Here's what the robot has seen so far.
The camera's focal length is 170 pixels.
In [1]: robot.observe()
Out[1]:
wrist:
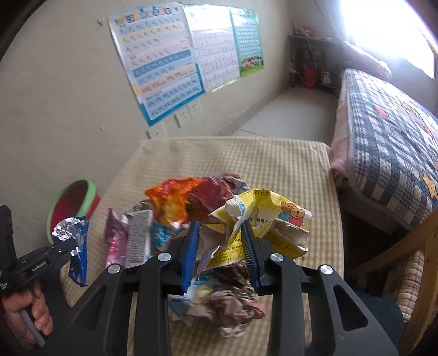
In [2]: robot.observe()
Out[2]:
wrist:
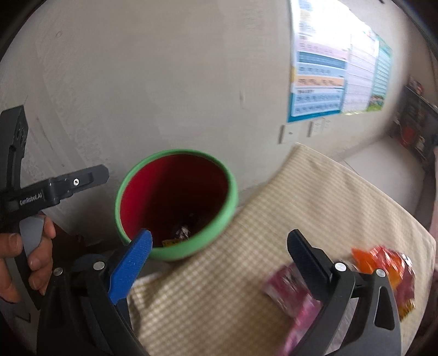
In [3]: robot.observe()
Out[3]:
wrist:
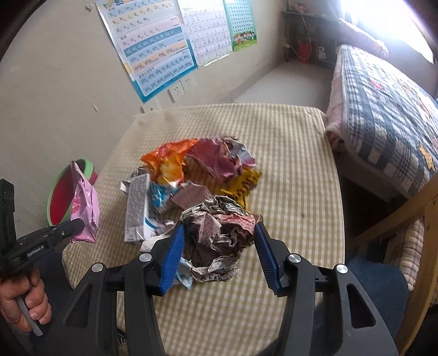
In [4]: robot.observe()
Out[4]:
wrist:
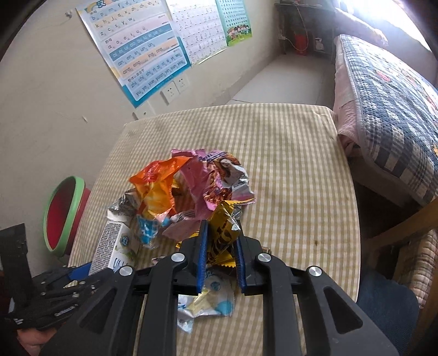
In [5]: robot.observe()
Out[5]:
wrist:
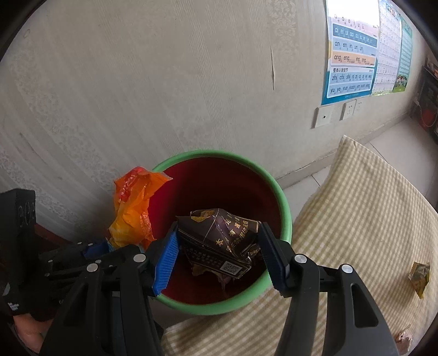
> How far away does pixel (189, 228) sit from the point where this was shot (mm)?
102
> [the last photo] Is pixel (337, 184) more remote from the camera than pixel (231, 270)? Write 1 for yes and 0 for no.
1
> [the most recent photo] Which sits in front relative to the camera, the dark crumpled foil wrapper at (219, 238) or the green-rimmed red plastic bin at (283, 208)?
dark crumpled foil wrapper
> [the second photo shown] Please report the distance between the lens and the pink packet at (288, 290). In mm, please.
176
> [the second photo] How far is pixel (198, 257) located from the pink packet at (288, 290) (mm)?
139
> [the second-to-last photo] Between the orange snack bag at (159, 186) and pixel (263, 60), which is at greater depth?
pixel (263, 60)
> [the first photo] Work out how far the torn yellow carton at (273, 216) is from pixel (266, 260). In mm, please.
70
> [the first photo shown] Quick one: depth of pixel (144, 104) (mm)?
635
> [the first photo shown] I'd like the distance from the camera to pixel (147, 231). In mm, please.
226
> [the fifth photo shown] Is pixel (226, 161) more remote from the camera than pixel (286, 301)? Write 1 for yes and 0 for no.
1
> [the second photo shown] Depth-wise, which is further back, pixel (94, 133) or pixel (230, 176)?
pixel (94, 133)
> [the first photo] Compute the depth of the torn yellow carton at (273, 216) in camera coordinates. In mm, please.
142
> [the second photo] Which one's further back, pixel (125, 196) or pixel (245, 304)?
pixel (125, 196)
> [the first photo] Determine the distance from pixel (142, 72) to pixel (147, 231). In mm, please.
673
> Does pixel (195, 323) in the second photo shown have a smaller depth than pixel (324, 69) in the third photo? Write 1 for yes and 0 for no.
1
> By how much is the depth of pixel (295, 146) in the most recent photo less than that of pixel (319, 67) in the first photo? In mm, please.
908
